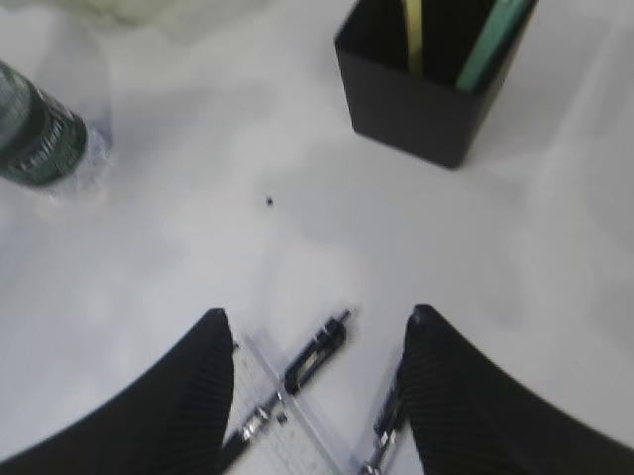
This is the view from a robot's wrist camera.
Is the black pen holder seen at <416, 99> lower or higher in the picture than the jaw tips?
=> Higher
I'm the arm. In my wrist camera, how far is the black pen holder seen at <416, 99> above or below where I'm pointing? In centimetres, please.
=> 3.0 centimetres up
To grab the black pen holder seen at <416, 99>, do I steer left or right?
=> Right
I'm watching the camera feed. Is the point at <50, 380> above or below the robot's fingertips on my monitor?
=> Below
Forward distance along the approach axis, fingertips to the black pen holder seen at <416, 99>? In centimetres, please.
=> 13.1 centimetres
